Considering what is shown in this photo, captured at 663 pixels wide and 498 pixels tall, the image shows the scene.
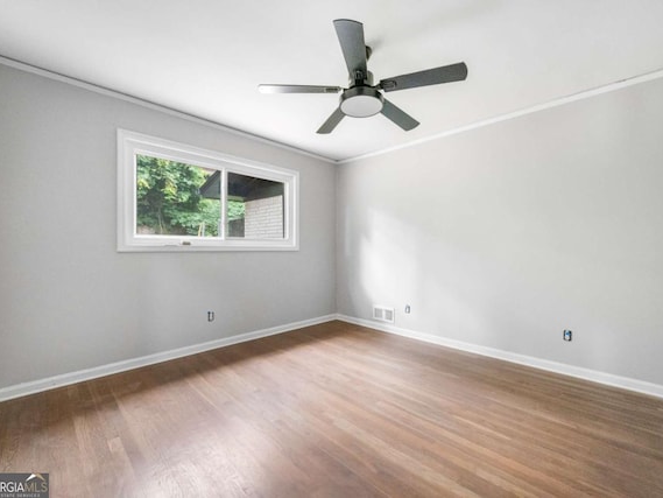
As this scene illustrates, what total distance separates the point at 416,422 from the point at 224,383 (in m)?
1.68

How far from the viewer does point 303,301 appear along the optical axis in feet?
14.8

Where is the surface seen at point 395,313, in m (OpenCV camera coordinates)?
(0.93, 0.92, 4.12)

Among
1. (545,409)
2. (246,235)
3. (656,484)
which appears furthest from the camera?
(246,235)

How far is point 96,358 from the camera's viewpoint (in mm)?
2768

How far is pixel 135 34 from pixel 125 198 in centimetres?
145

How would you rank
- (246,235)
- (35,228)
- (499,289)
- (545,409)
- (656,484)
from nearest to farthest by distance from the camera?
1. (656,484)
2. (545,409)
3. (35,228)
4. (499,289)
5. (246,235)

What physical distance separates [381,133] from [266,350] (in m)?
2.99

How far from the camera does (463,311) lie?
3.40 m

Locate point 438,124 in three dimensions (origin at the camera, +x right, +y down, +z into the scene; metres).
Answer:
(1.26, -1.46, 3.35)

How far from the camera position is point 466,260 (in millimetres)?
3399

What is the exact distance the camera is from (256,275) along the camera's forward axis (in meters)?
3.95

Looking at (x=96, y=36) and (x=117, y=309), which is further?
(x=117, y=309)

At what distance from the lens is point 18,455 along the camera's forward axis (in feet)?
5.78

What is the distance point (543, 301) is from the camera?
2.83 metres

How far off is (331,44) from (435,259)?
263 centimetres

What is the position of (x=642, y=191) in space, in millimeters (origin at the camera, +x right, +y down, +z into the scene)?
(2635, -482, 2322)

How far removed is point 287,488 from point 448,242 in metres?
2.98

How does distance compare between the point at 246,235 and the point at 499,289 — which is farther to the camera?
the point at 246,235

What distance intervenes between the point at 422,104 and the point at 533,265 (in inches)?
78.7

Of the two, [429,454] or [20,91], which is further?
[20,91]

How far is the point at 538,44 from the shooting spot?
1999 millimetres

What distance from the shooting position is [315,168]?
15.3 feet
